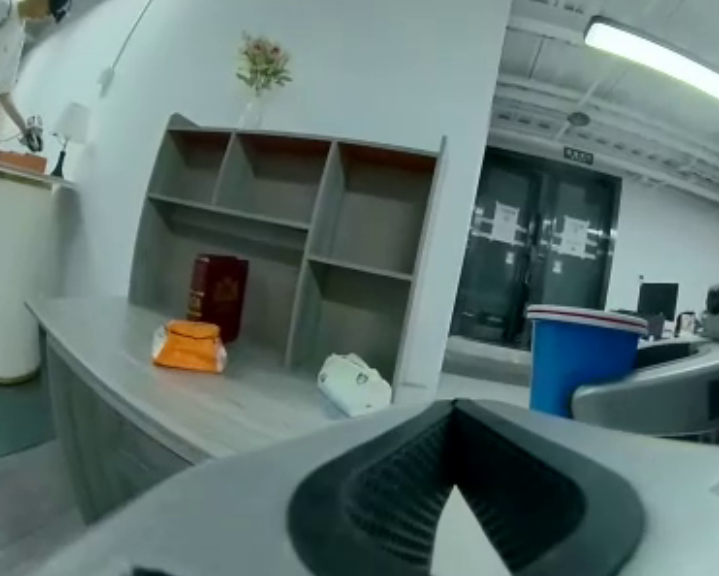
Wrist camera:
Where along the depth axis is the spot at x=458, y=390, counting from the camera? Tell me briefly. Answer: Roughly 8 ft.
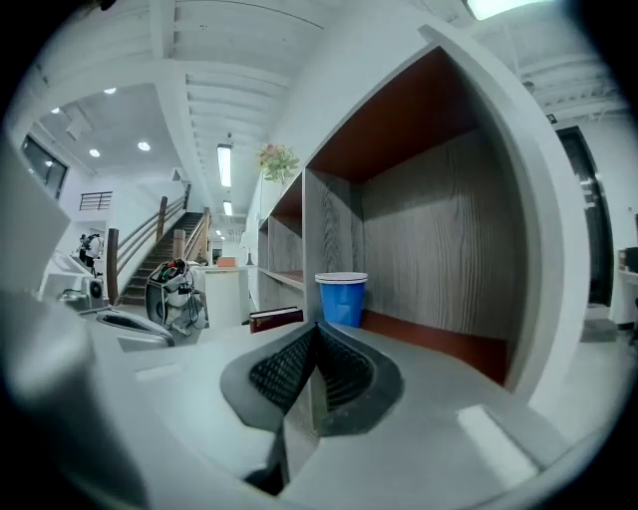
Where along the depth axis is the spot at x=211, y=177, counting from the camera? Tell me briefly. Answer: Roughly 8 ft.
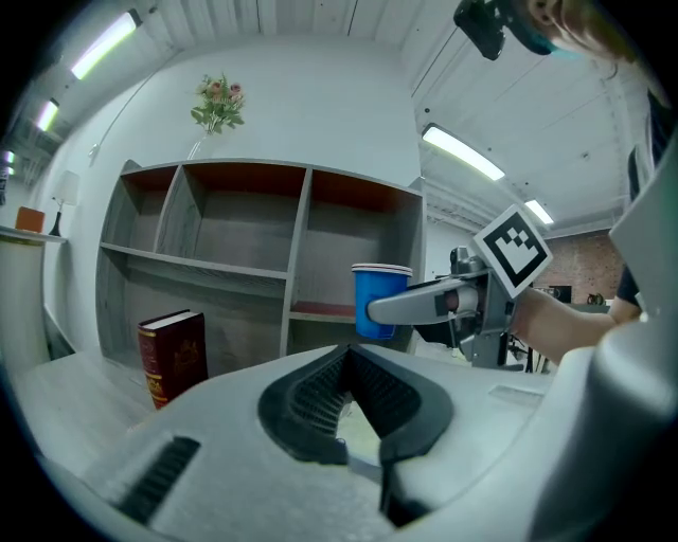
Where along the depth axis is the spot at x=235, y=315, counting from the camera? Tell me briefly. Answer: Roughly 1 ft.
